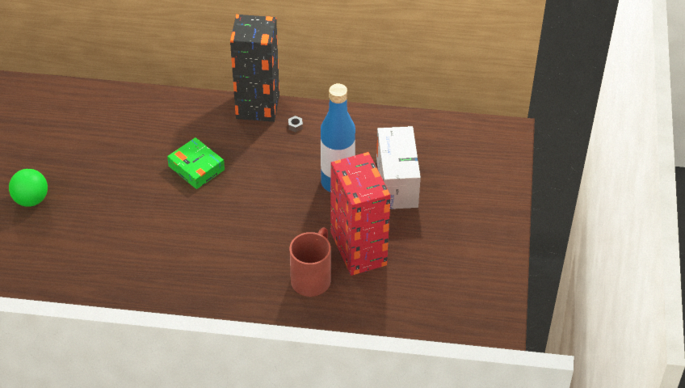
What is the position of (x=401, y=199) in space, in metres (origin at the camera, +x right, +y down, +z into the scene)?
(0.103, 0.009, 2.406)

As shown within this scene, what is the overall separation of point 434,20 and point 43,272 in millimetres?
983

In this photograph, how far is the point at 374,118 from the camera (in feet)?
8.43

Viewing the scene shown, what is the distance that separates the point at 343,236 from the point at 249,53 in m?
0.39

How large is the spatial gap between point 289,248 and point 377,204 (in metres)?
0.23

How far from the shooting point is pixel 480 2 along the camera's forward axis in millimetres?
2765

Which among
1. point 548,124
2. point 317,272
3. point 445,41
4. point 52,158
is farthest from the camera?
point 548,124

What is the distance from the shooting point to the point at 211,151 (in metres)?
2.47

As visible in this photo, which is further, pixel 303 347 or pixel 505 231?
pixel 505 231

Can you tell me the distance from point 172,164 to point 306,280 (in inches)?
14.82

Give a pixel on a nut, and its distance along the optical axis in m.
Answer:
(295,127), 2.536 m

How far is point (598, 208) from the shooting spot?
235.5 centimetres

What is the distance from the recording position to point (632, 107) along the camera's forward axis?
80.34 inches

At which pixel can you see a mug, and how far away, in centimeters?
[310,263], 223.4 centimeters

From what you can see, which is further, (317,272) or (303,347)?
(317,272)

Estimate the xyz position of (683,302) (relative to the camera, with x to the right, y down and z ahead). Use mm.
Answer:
(818, 260, 3274)

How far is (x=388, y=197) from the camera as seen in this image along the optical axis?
2.21 m

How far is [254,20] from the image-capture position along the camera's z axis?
245.1 cm

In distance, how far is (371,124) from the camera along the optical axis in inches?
100.83
